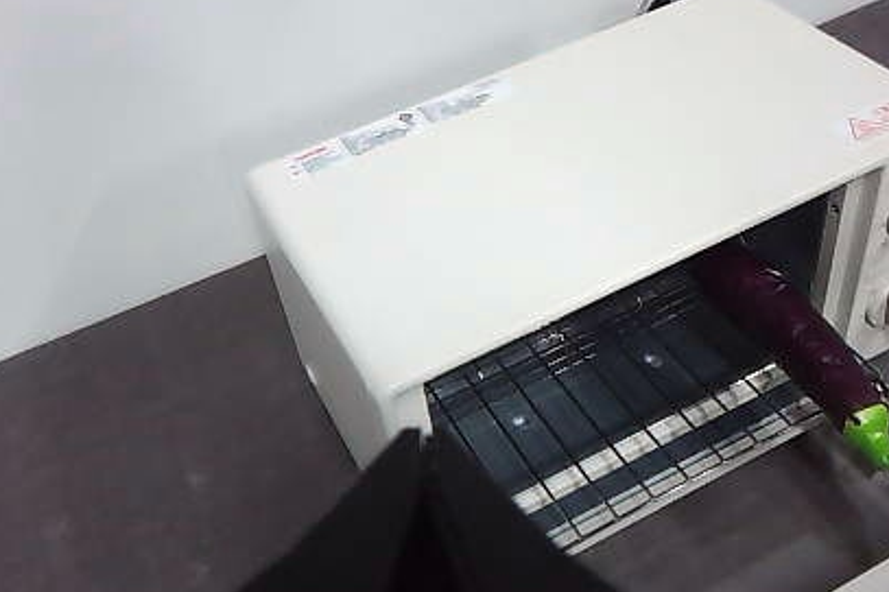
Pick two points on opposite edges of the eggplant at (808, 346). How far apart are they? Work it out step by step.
Actual size ≈ 3.4 cm
Edges: (785, 369), (829, 326)
Size in pixels = √((829 − 785)² + (369 − 326)²) = 62 px
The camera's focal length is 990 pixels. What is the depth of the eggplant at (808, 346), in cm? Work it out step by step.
Depth = focal length × actual size / size in pixels = 990 × 3.4 / 62 = 54.3 cm
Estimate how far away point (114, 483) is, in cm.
70.0
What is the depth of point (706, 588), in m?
0.578
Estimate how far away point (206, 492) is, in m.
0.684
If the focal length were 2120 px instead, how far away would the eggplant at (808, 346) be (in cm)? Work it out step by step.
Depth = focal length × actual size / size in pixels = 2120 × 3.4 / 62 = 116.3 cm
